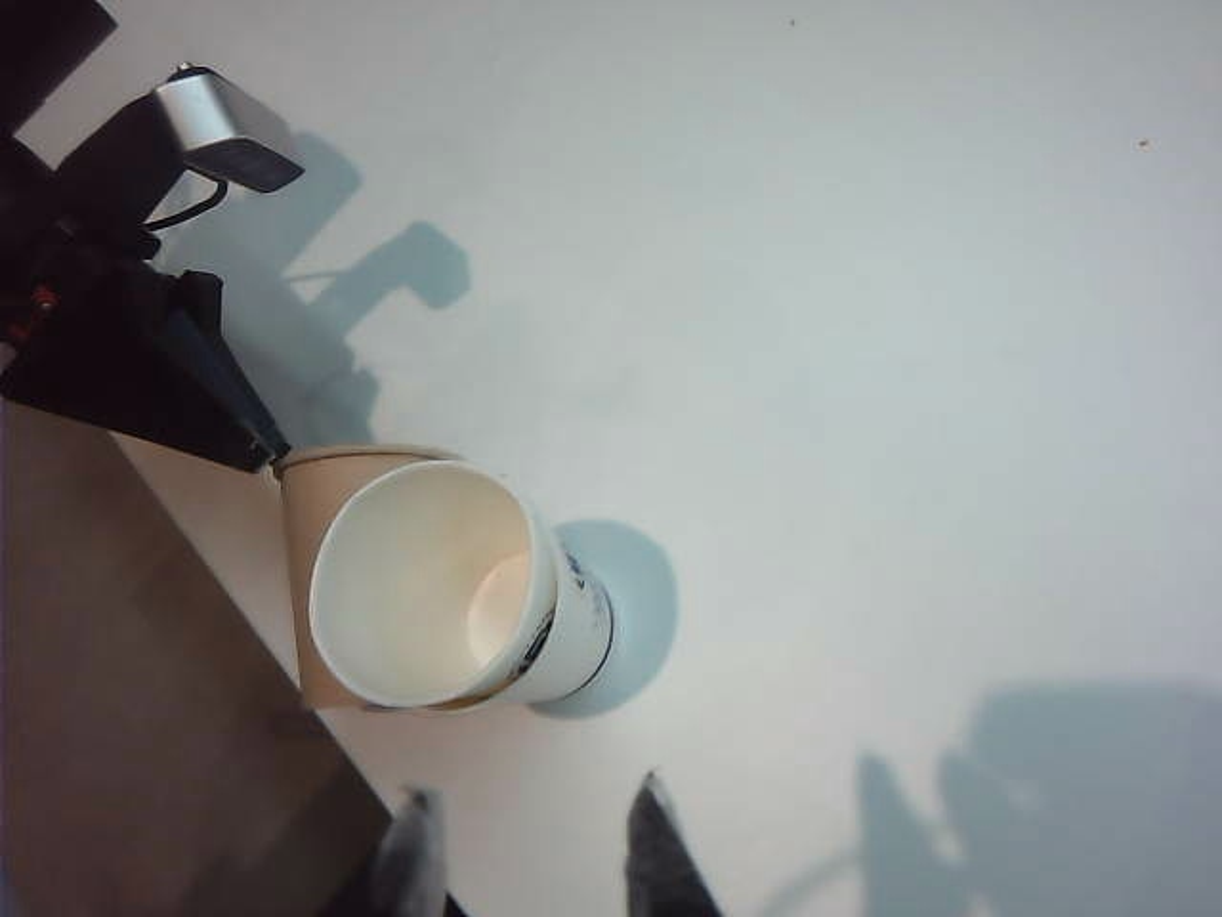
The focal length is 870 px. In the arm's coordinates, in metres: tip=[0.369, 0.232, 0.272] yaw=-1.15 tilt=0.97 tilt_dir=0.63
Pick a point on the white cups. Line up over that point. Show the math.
White cups: pixel (442, 612)
Where the gripper would land: (794, 815)
Gap right in the image ≈ -0.131 m
Gap up in the image ≈ 0.070 m
Image right, in the arm's axes = (cos(yaw), sin(yaw)) = (cos(-1.15), sin(-1.15)) = (0.408, -0.913)
Image up, in the arm's axes = (-sin(yaw), cos(yaw)) = (0.913, 0.408)
Move = gap right × image right + gap up × image up = -0.131 × (0.408, -0.913) + 0.070 × (0.913, 0.408) = (0.010, 0.148) m
New position = tip + move = (0.369, 0.232) + (0.010, 0.148) = (0.379, 0.380) m
Distance to move = √(0.010² + 0.148²) = 0.148 m
Lined up to begin with (within 0.02 m)? 0.148 ≥ 0.02, so no
